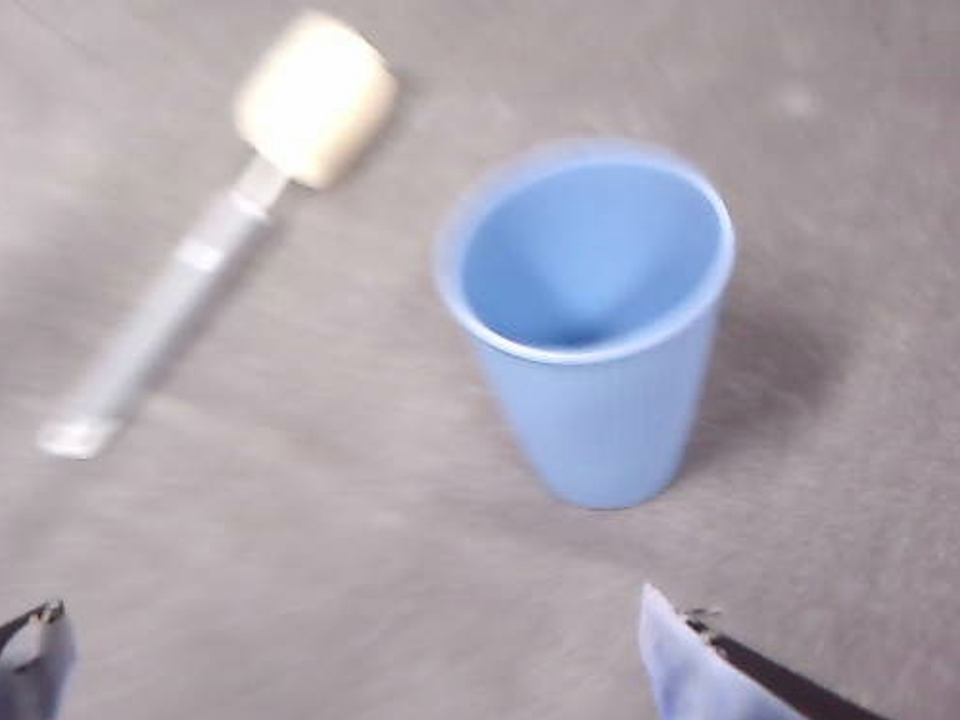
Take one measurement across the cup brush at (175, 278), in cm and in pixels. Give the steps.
True size ~ 27.4 cm
Endpoints: (42, 447), (366, 38)
Size in pixels = sqrt((366 - 42)**2 + (447 - 38)**2) = 522 px
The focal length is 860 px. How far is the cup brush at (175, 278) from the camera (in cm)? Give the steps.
Depth = focal length * true size / size in pixels = 860 * 27.4 / 522 = 45.1 cm
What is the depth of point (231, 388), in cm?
41.6
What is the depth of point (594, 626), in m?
0.306
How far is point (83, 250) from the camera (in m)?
0.506
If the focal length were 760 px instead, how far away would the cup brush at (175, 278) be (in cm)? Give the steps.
Depth = focal length * true size / size in pixels = 760 * 27.4 / 522 = 39.9 cm
